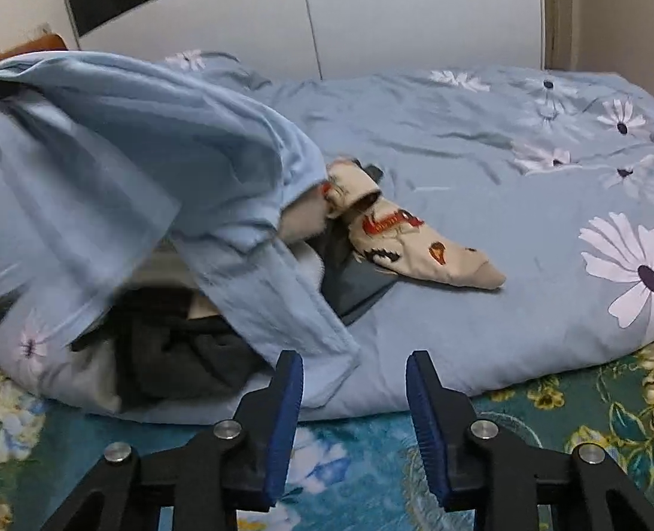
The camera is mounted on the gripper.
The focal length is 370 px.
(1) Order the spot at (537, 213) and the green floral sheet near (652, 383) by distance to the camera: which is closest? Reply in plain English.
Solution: In this photo, of the spot at (537, 213) and the green floral sheet near (652, 383), the one closer to the camera is the green floral sheet near (652, 383).
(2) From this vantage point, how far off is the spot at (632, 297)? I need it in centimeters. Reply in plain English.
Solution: The spot at (632, 297) is at a depth of 32.2 centimeters.
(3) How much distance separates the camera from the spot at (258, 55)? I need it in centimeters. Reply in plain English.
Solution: Measured from the camera, the spot at (258, 55) is 109.9 centimeters away.
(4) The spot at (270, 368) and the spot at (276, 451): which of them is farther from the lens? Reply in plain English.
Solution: Comparing how far the spot at (270, 368) and the spot at (276, 451) are from the camera, the farther is the spot at (270, 368).
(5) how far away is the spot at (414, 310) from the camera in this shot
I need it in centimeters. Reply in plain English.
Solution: The distance between the lens and the spot at (414, 310) is 39.9 centimeters.
